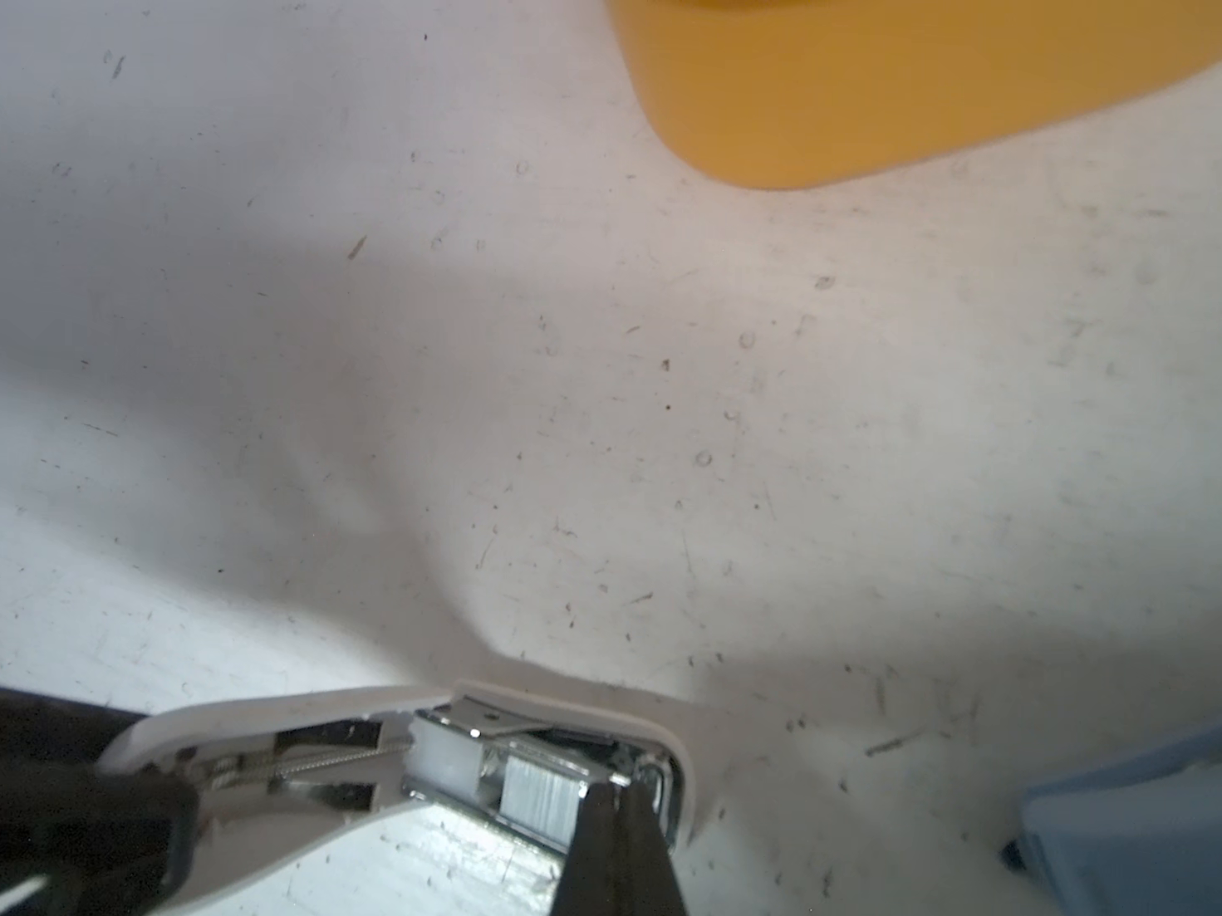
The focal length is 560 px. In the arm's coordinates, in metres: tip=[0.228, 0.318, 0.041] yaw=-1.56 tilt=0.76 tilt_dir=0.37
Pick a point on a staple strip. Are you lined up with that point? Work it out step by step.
Staple strip: pixel (542, 794)
Spot straight below the gripper: (641, 780)
Gap right in the picture ~ -0.018 m
Gap up in the picture ~ -0.002 m
Picture right, in the arm's axes = (cos(yaw), sin(yaw)) = (cos(-1.56), sin(-1.56)) = (0.011, -1.000)
Picture up, in the arm's axes = (-sin(yaw), cos(yaw)) = (1.000, 0.011)
Move = gap right * picture right + gap up * picture up = -0.018 * (0.011, -1.000) + (-0.002) * (1.000, 0.011) = (-0.002, 0.018) m
Target = tip + move = (0.228, 0.318) + (-0.002, 0.018) = (0.226, 0.336) m
Length of the move = sqrt((-0.002)**2 + 0.018**2) = 0.018 m
Lined up (within 0.02 m)? 0.018 < 0.02, so yes
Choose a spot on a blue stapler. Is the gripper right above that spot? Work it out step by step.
Blue stapler: pixel (1219, 829)
Spot straight below the gripper: (641, 780)
Gap right in the picture ~ 0.085 m
Gap up in the picture ~ 0.003 m
Picture right, in the arm's axes = (cos(yaw), sin(yaw)) = (cos(-1.56), sin(-1.56)) = (0.011, -1.000)
Picture up, in the arm's axes = (-sin(yaw), cos(yaw)) = (1.000, 0.011)
Move = gap right * picture right + gap up * picture up = 0.085 * (0.011, -1.000) + 0.003 * (1.000, 0.011) = (0.004, -0.085) m
Target = tip + move = (0.228, 0.318) + (0.004, -0.085) = (0.232, 0.233) m
Length of the move = sqrt(0.004**2 + (-0.085)**2) = 0.085 m
Lined up (within 0.02 m)? 0.085 >= 0.02, so no
